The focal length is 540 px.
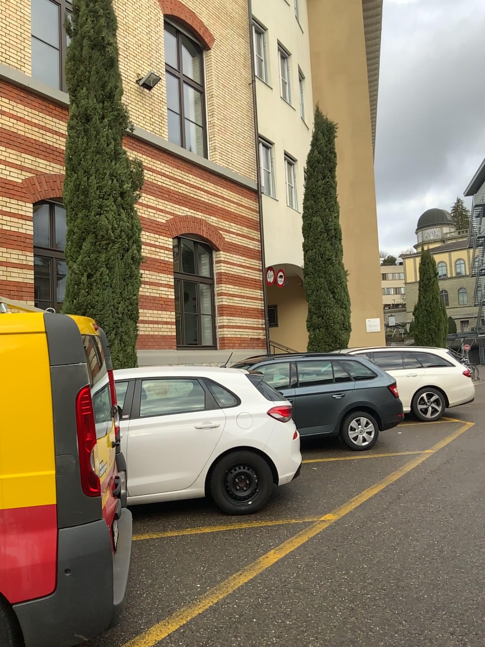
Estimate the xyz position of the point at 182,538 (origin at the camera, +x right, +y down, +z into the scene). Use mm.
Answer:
(-514, 1916, 4645)

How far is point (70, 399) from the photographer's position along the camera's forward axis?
263cm

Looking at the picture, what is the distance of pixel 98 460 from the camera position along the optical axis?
278 cm

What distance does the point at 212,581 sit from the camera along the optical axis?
12.1 feet

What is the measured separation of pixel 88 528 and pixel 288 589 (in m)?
1.62

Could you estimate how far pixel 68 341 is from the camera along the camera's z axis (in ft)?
8.73

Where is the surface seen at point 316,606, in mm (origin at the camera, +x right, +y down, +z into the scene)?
(459, 1789, 3316)

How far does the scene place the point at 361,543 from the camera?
14.0 ft

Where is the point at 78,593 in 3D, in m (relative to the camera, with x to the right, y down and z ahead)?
(-0.77, 1.32, 2.55)

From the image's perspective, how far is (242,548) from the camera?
14.2ft

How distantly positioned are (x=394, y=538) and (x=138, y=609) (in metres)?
2.12

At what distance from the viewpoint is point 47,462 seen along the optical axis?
101 inches

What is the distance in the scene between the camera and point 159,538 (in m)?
4.68

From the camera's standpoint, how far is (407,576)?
368cm
